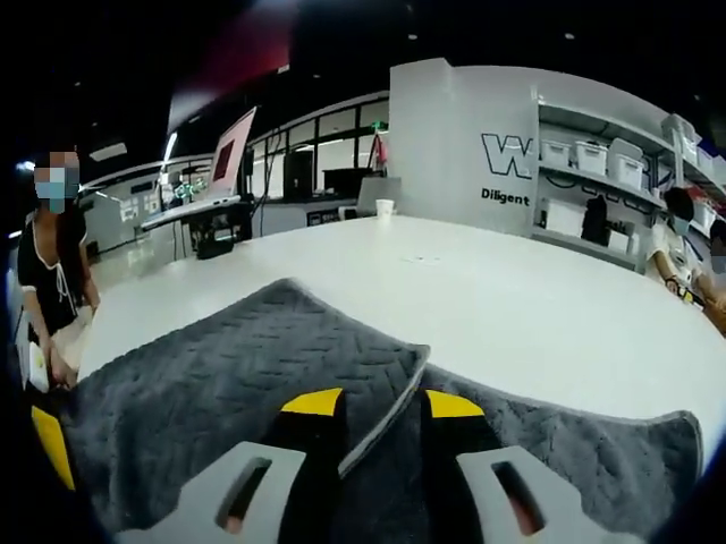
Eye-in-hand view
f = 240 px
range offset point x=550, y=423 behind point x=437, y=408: 2.5 centimeters
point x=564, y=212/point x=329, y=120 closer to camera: point x=564, y=212
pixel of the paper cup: x=387, y=207
